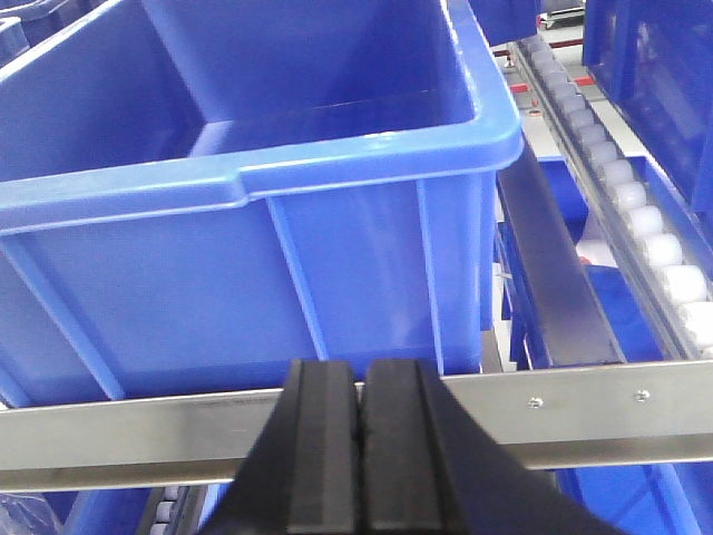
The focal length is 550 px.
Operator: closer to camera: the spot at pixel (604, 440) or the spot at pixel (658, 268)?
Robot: spot at pixel (604, 440)
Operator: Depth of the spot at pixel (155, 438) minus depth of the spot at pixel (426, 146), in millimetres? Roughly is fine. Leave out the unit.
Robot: 128
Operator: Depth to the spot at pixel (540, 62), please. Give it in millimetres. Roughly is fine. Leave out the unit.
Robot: 731
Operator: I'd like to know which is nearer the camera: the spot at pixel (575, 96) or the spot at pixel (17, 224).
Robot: spot at pixel (17, 224)
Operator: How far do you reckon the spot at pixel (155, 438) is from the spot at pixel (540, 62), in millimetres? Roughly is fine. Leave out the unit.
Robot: 646
